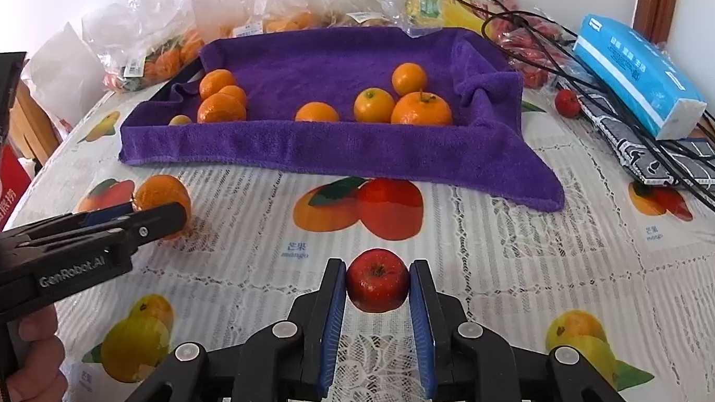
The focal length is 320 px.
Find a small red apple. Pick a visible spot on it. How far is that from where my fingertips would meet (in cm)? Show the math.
Where the fingertips would meet: pixel (380, 276), depth ≈ 12.9 cm
Small red apple: pixel (377, 280), depth ≈ 10.5 cm
Ahead = object depth - fingertip depth = 10.5 - 12.9 = -2.4 cm
Right of the fingertips ≈ -0.1 cm
Down from the fingertips ≈ -0.5 cm
Total distance = sqrt(ahead^2 + right^2 + down^2) = sqrt((-2.4)^2 + (-0.1)^2 + (-0.5)^2) = 2.5 cm
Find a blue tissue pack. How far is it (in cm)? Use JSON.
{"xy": [638, 78], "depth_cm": 22.4}
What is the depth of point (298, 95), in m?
0.302
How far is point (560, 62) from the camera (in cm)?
28.4
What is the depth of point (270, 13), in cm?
35.3
